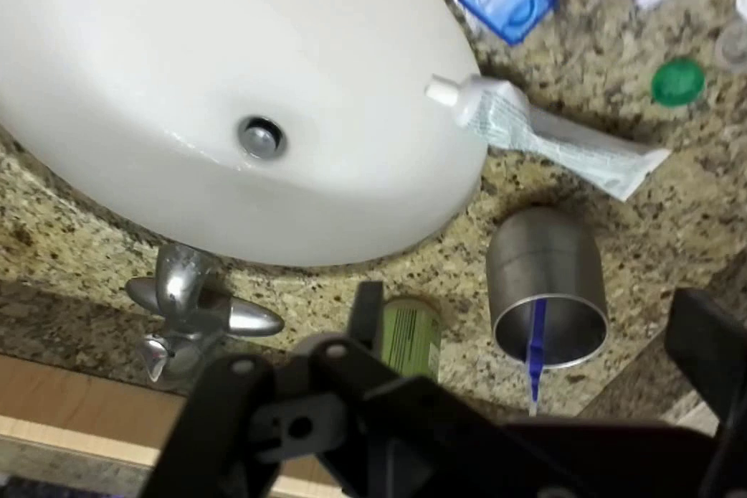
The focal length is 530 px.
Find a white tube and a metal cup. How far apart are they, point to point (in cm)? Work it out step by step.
White tube: pixel (614, 161), depth ≈ 38.5 cm
Metal cup: pixel (543, 263), depth ≈ 38.3 cm
Offset across the image ≈ 9.1 cm
Depth offset = 38.5 - 38.3 = 0.2 cm
Total distance = sqrt(offset across the image^2 + depth offset^2) = sqrt(9.1^2 + 0.2^2) = 9.1 cm
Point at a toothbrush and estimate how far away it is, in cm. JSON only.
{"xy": [537, 348], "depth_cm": 39.9}
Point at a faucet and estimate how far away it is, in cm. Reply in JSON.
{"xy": [186, 269], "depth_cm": 43.3}
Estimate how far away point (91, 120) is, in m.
0.443
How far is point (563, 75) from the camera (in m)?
0.374
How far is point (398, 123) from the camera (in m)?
0.416
